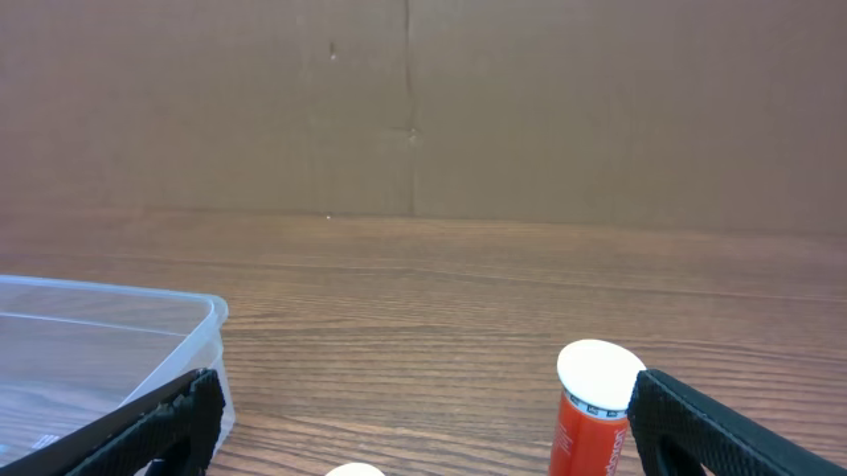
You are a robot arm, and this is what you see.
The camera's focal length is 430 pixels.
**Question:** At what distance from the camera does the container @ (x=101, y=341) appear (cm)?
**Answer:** about 31.9 centimeters

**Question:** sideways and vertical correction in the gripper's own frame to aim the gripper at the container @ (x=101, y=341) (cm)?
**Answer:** 24.0 centimeters left, 13.4 centimeters down

